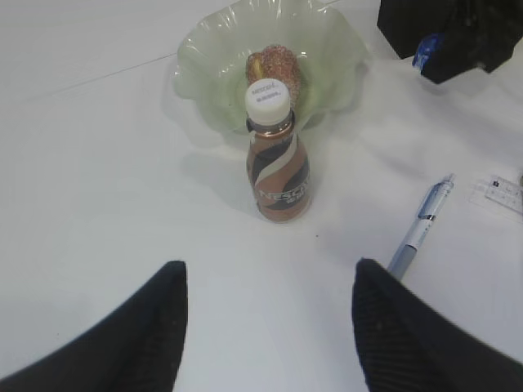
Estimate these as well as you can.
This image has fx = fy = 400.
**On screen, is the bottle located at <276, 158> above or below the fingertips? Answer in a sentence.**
In the shot, the bottle located at <276, 158> is above the fingertips.

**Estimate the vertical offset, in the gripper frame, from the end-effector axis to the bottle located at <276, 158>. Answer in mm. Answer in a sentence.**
The up/down offset of the bottle located at <276, 158> from the tool axis, in the end effector's frame, is 23 mm down.

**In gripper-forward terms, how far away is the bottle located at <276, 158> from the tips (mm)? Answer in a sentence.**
To be level with the bottle located at <276, 158>, the gripper must still advance 203 mm.

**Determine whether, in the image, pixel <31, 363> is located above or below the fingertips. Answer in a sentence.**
In the image, pixel <31, 363> is below the fingertips.

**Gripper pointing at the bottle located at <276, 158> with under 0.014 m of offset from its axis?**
No

